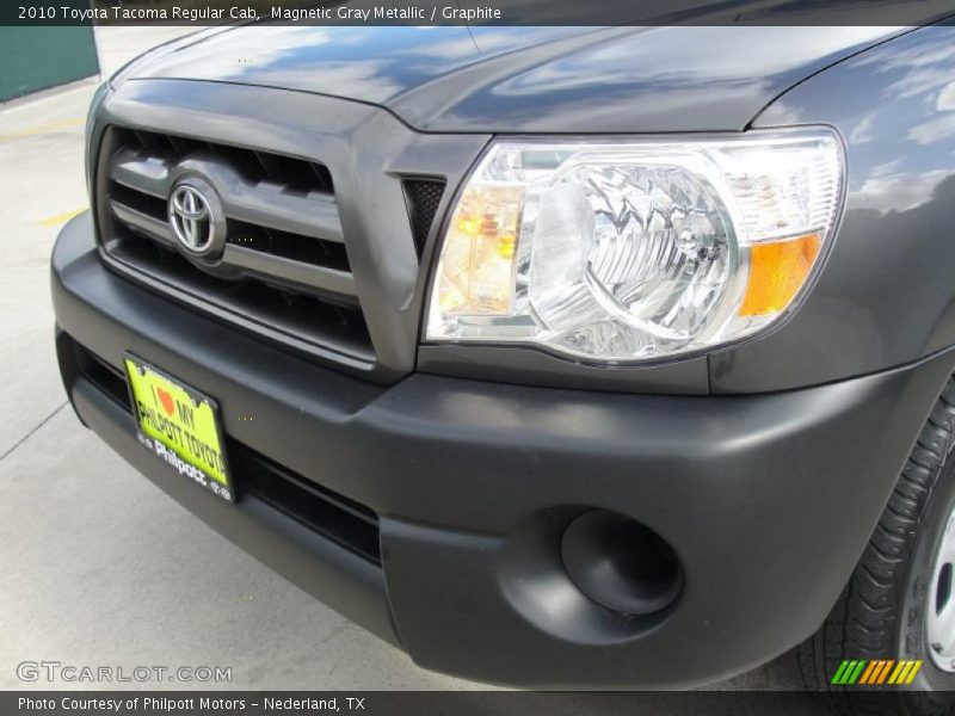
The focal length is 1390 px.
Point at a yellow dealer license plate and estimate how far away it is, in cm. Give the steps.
Location: (179, 426)
Edge pixels: (127, 356), (234, 500)
Size in the image = √((234 - 127)² + (500 - 356)²) = 179 px
Actual size ≈ 27.6 cm
Distance from the camera = focal length · actual size / size in the image = 1390 · 27.6 / 179 = 214.3 cm
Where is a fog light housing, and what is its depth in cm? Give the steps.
Location: (621, 563)
Edge pixels: (566, 530), (678, 597)
Size in the image = √((678 - 566)² + (597 - 530)²) = 131 px
Actual size ≈ 16.7 cm
Distance from the camera = focal length · actual size / size in the image = 1390 · 16.7 / 131 = 177.2 cm
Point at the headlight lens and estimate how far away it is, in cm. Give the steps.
Location: (634, 244)
Edge pixels: (437, 276), (838, 208)
Size in the image = √((838 - 437)² + (276 - 208)²) = 407 px
Actual size ≈ 50.5 cm
Distance from the camera = focal length · actual size / size in the image = 1390 · 50.5 / 407 = 172.5 cm
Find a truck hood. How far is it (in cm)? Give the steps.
Location: (527, 73)
Edge pixels: (139, 67), (897, 31)
Size in the image = √((897 - 139)² + (67 - 31)²) = 759 px
Actual size ≈ 101.7 cm
Distance from the camera = focal length · actual size / size in the image = 1390 · 101.7 / 759 = 186.2 cm
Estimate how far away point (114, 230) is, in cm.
243.2
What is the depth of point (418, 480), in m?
1.772
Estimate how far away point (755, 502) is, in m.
1.678
